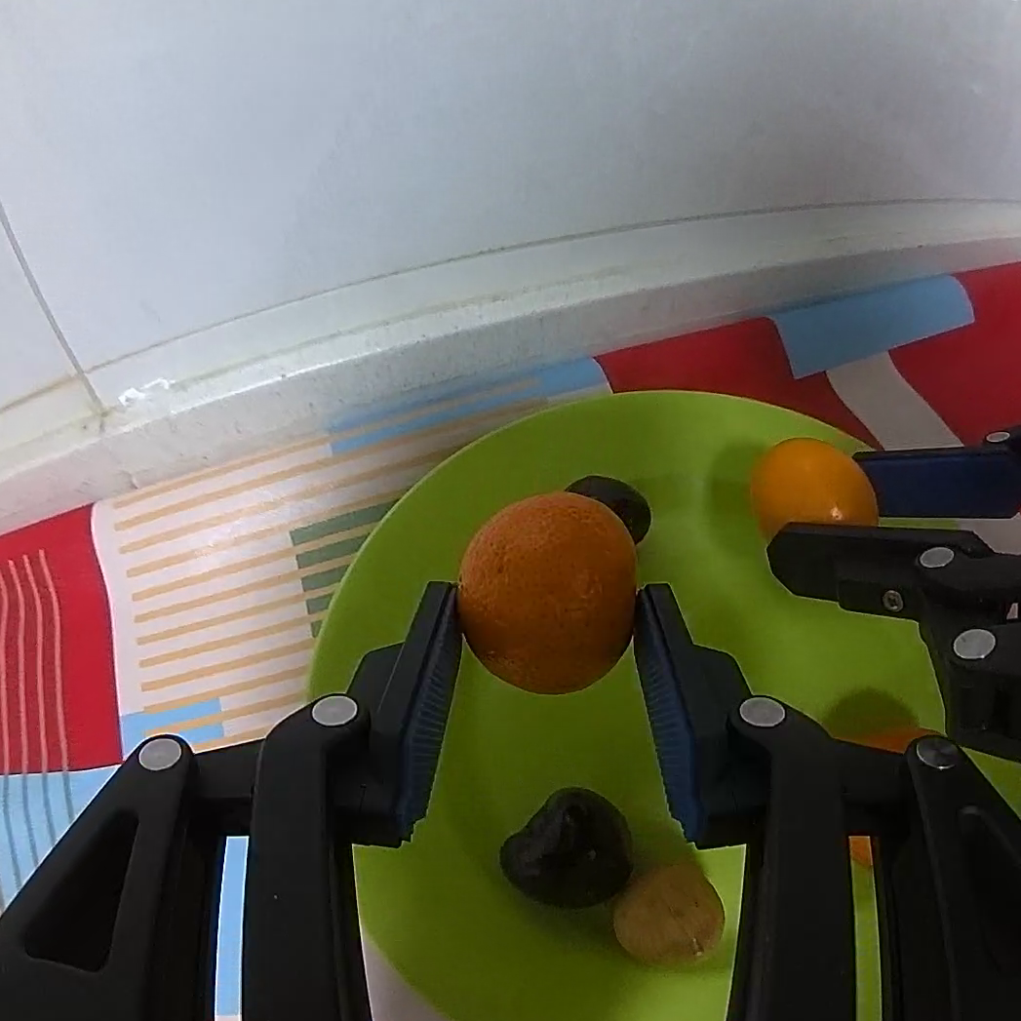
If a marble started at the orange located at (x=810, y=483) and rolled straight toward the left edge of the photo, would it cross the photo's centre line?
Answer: yes
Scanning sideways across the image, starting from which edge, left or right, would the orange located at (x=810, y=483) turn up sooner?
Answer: right
